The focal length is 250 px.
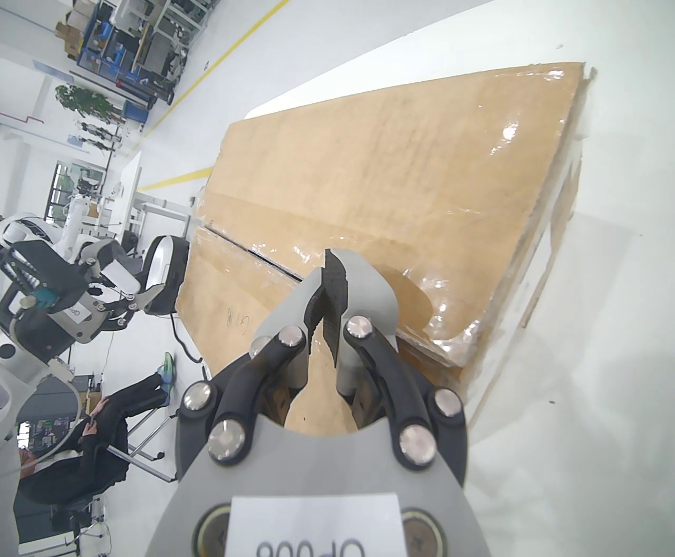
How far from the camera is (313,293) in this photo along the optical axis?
10.7cm

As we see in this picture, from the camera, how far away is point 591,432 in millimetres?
165

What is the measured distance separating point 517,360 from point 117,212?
7.745ft

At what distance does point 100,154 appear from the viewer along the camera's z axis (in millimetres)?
4327

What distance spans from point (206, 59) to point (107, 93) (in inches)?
87.53

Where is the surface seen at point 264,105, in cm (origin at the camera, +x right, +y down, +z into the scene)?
(-15.3, -38.6, 58.5)

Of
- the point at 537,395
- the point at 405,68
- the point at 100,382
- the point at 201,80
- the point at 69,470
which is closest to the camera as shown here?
the point at 537,395

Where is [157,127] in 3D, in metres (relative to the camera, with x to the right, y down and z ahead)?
(-2.681, -2.206, 3.798)

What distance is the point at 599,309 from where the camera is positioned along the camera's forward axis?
0.205 metres

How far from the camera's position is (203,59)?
2.961 metres

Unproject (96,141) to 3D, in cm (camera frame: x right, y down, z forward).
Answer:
(-409.6, -223.2, 415.8)

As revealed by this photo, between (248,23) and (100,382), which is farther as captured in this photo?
(100,382)

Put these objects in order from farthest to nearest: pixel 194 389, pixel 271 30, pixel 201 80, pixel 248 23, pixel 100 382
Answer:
pixel 100 382 > pixel 201 80 > pixel 248 23 > pixel 271 30 > pixel 194 389

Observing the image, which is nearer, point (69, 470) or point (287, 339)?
point (287, 339)

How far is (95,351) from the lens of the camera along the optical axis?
3.638 metres

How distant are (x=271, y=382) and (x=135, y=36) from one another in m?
5.240

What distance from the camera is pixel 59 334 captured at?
0.269 meters

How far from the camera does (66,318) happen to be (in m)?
0.272

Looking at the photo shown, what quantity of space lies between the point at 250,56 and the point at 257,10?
582 mm

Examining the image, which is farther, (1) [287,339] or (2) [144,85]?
(2) [144,85]

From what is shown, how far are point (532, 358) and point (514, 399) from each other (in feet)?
0.132

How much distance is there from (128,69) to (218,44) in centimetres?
180.8

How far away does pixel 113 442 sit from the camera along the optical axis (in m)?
1.592
